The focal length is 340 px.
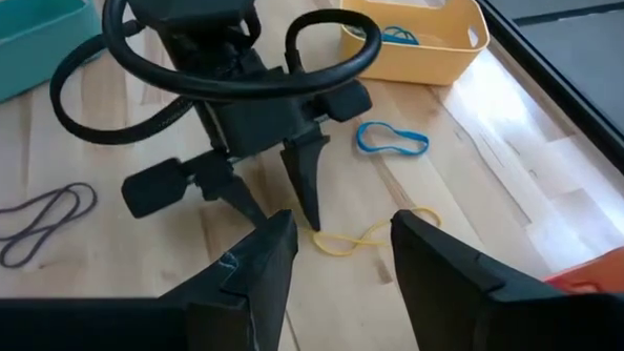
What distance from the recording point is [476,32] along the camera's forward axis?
1.196 ft

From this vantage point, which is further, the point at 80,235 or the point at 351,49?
the point at 351,49

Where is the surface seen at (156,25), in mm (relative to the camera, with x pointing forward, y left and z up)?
(160, 73, 71)

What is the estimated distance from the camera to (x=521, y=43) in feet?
1.332

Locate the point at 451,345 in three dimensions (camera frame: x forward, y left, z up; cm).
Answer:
(7.1, -2.9, -3.6)

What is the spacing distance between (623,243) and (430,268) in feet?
1.102

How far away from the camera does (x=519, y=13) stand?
77.60 inches

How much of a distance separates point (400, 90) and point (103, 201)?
311mm

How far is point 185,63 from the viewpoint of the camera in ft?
0.717

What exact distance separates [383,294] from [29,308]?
25.7 centimetres

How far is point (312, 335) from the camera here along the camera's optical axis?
0.247 m

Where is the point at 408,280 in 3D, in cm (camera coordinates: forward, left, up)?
(9.1, -2.6, -2.8)

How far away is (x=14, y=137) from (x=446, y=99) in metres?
0.432

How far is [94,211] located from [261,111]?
0.189 metres

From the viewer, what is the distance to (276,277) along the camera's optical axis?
0.254 feet

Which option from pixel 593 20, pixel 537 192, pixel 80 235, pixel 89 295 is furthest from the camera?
pixel 593 20

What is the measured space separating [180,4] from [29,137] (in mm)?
262

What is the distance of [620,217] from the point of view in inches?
12.30

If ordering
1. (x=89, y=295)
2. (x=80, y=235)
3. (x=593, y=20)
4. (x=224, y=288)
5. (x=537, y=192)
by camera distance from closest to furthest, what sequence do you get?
(x=224, y=288) → (x=89, y=295) → (x=80, y=235) → (x=537, y=192) → (x=593, y=20)

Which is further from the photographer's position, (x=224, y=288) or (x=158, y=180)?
(x=158, y=180)

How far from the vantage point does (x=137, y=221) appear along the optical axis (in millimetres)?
282

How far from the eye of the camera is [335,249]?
281mm
